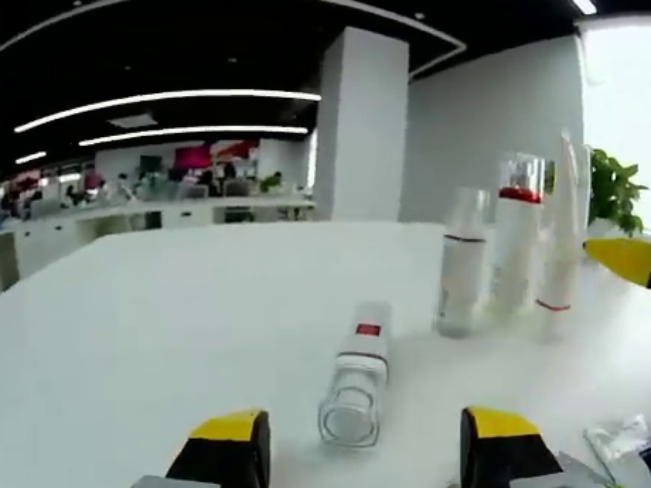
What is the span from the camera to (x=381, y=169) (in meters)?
2.754

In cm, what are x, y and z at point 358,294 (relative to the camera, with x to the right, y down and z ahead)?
(3.6, 5.6, 32.4)

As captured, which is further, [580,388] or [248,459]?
[580,388]

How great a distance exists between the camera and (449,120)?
3069mm

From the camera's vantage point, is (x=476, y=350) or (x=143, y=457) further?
(x=476, y=350)

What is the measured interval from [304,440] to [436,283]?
0.298 meters

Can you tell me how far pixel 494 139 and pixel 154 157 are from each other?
199.54 inches

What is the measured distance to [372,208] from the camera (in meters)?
2.805

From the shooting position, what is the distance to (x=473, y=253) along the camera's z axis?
0.684ft

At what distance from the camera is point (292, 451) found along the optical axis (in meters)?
0.113

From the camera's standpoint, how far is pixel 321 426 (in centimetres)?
12.1

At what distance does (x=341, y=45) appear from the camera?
98.33 inches

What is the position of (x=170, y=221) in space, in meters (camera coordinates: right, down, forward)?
(-1.163, -0.192, 2.036)

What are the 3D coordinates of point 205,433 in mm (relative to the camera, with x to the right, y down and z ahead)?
(-41, 60, 78)

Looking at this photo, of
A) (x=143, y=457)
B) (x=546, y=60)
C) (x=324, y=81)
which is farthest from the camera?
(x=324, y=81)

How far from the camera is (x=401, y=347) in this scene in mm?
211

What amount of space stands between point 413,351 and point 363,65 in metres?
2.940

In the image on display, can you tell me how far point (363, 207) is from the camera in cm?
277.4

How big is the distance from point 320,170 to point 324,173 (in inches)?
5.25

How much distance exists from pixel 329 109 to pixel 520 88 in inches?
72.88

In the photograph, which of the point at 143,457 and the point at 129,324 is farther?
the point at 129,324

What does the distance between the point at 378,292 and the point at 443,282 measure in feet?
0.382

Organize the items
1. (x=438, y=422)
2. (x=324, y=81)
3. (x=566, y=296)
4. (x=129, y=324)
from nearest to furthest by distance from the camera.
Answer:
(x=438, y=422)
(x=566, y=296)
(x=129, y=324)
(x=324, y=81)
